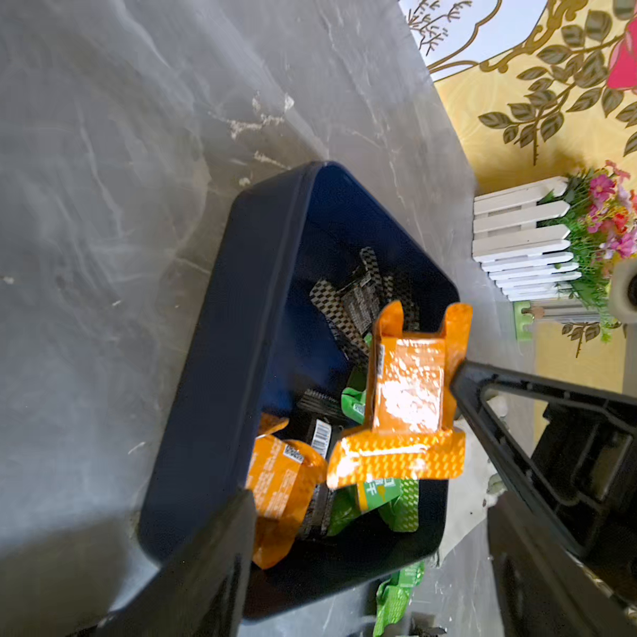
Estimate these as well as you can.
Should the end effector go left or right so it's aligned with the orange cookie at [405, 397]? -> I'd say right.
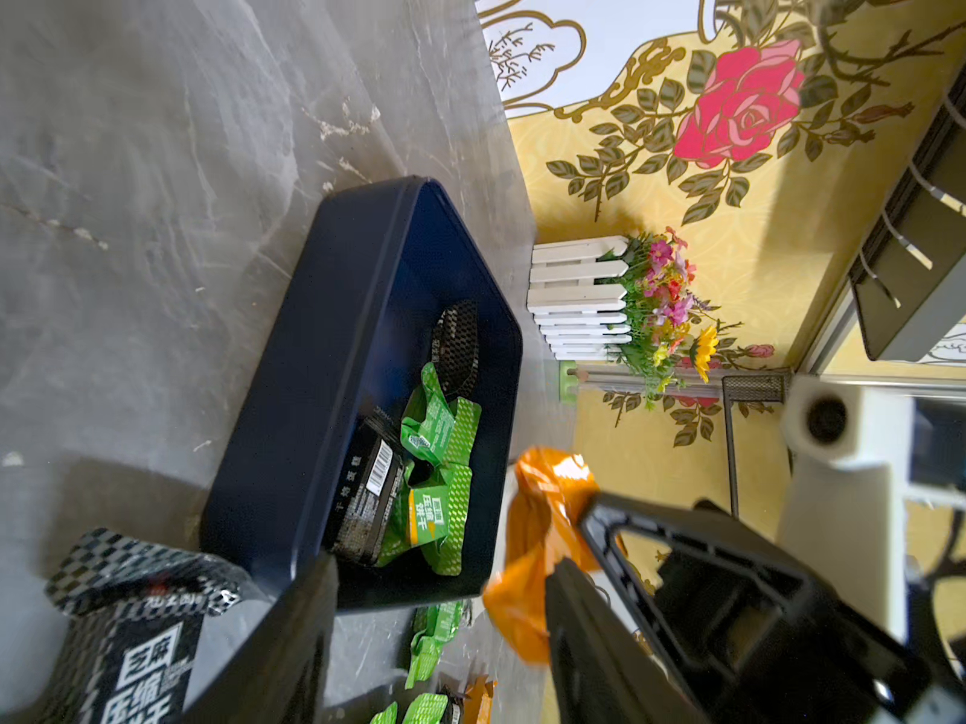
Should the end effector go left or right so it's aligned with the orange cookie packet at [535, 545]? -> I'd say right.
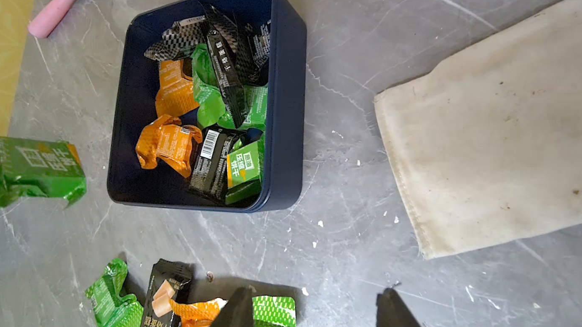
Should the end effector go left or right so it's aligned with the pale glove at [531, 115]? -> I'd say right.
